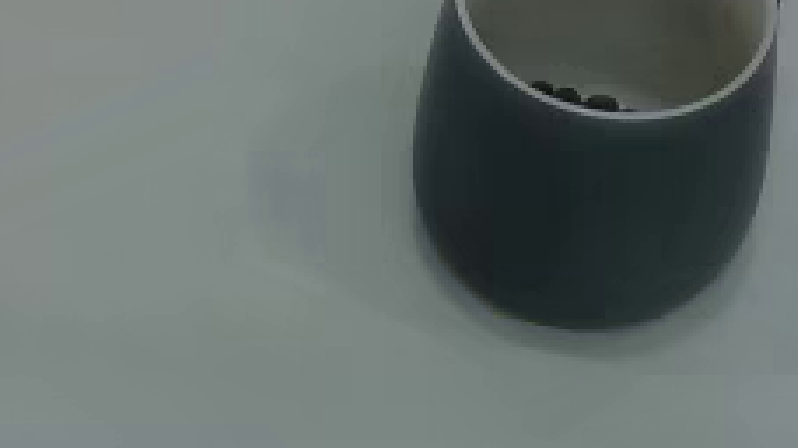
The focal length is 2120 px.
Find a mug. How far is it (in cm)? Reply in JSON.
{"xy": [603, 54], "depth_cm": 57.2}
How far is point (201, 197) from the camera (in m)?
0.583
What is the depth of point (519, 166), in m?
0.522
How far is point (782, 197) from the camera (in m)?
0.591
